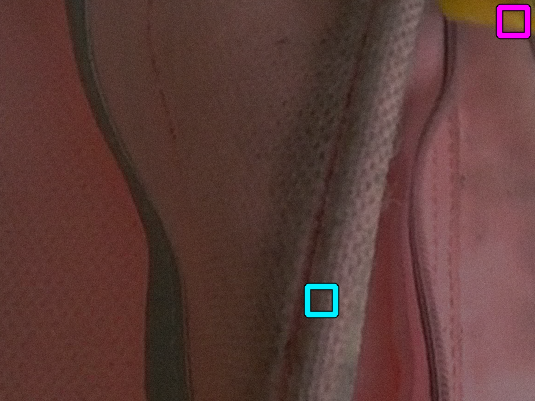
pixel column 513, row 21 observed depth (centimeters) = 15.4
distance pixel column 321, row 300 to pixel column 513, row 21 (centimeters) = 10.8
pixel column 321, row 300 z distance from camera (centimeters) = 6.9
